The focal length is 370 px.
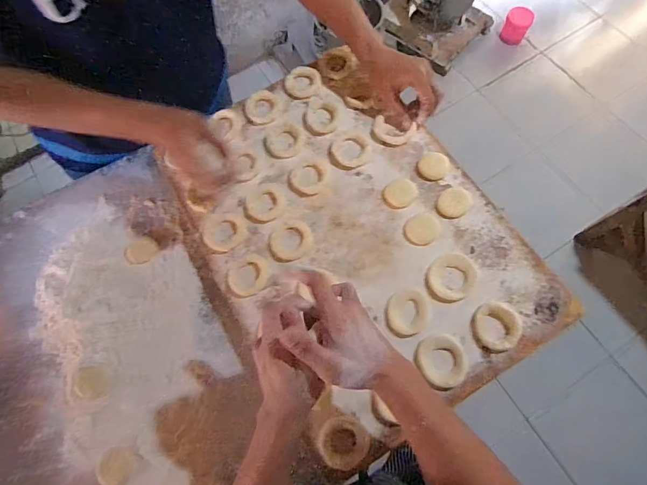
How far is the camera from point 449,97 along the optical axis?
6.096 feet

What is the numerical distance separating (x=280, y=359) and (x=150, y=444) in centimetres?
31.6

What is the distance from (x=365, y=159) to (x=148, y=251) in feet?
1.292

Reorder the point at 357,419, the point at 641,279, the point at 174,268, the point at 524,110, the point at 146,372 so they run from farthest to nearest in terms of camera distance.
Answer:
1. the point at 524,110
2. the point at 641,279
3. the point at 174,268
4. the point at 146,372
5. the point at 357,419

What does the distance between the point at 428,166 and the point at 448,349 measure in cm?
28.9

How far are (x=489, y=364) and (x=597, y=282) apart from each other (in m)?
1.300

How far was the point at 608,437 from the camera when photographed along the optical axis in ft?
4.491

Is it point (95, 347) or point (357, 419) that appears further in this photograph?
point (95, 347)

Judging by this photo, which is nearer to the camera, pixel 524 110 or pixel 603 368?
pixel 603 368

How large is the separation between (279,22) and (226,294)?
1.692m

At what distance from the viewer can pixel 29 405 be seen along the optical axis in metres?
0.555

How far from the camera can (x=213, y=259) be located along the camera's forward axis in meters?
0.586

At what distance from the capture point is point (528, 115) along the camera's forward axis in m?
1.714

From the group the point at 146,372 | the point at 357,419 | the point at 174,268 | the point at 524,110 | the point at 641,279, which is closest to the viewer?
the point at 357,419

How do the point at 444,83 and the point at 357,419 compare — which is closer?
the point at 357,419

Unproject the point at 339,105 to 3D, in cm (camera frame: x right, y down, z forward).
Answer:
(2.8, -24.2, 66.1)

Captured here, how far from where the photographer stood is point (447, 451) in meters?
0.368

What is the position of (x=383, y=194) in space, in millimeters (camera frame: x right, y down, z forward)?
(97, -77, 602)

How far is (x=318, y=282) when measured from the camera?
38.0 cm

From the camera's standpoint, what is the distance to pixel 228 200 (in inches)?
24.27

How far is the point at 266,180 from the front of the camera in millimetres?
624

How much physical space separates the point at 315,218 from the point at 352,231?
63 millimetres

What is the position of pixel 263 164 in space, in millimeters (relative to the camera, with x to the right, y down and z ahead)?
(-101, -131, 632)
